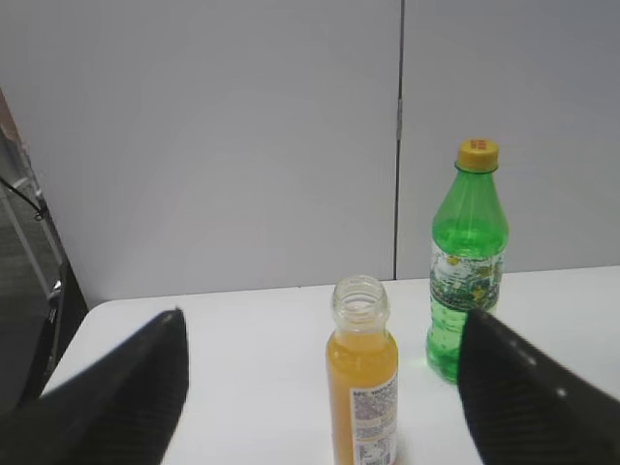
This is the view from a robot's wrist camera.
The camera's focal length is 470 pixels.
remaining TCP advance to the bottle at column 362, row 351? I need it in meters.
Approx. 0.175 m
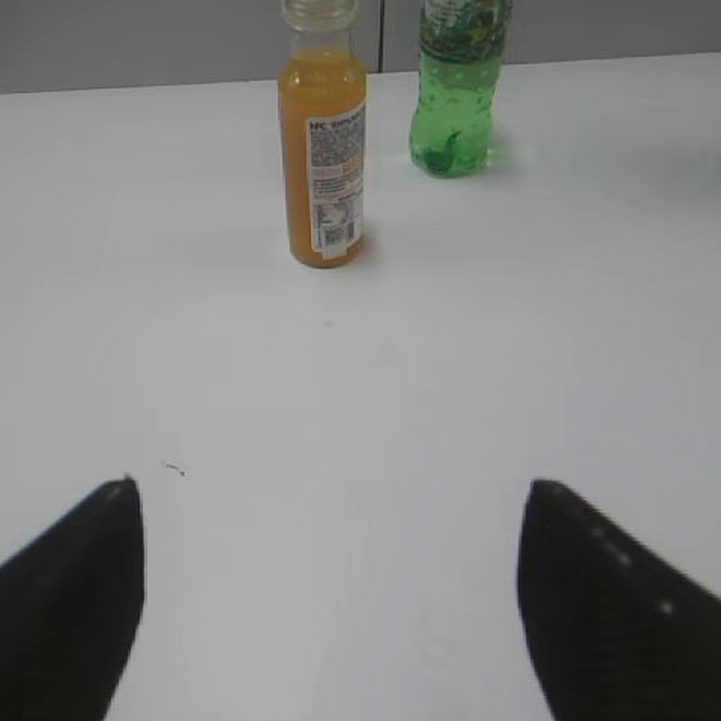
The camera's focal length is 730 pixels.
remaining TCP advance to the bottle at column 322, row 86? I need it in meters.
Approx. 0.333 m
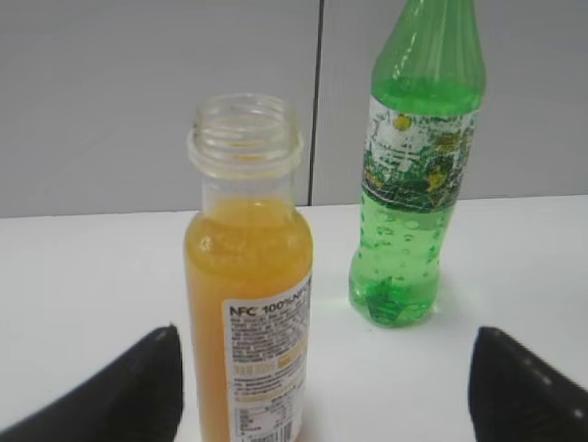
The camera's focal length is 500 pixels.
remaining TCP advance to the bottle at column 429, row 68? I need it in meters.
Approx. 0.167 m
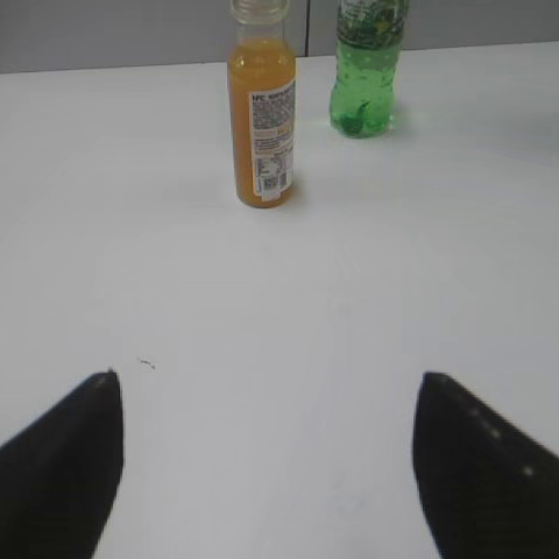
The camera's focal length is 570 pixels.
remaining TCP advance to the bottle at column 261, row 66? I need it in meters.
Approx. 0.333 m
